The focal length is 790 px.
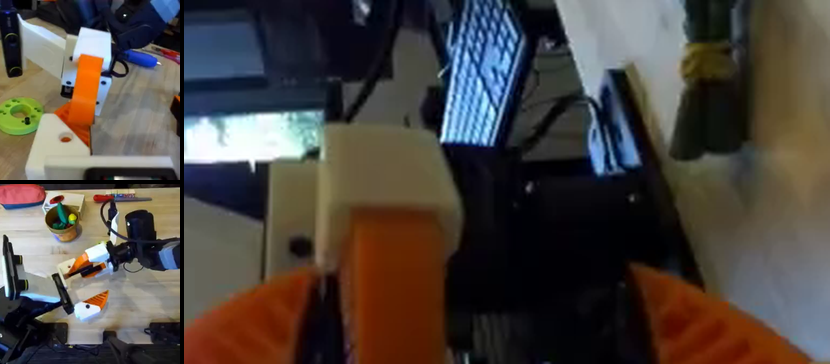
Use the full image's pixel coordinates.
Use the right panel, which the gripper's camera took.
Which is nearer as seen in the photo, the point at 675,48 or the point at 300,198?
the point at 300,198

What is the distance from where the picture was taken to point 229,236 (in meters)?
0.28

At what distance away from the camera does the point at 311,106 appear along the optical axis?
3.36 m

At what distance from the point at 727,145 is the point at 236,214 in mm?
202

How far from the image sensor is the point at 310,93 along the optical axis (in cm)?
335.2

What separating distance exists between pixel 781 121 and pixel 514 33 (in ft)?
1.59

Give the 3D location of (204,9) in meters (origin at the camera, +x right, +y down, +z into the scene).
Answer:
(-1.298, -0.737, 3.379)

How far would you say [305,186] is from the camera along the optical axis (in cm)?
24.6

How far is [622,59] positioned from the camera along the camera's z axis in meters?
0.49

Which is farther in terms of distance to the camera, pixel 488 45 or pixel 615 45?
pixel 488 45

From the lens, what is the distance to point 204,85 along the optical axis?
3.29 meters

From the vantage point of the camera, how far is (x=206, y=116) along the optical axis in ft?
10.94

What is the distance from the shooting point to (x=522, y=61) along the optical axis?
0.75 meters

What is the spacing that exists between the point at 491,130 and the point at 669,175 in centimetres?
48.1

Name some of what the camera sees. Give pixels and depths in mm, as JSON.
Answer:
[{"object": "dark green vegetable", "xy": [705, 1], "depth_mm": 327}]

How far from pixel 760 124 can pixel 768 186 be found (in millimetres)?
25

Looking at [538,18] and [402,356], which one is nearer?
[402,356]

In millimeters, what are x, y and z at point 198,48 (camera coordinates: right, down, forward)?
(-1326, -572, 3365)
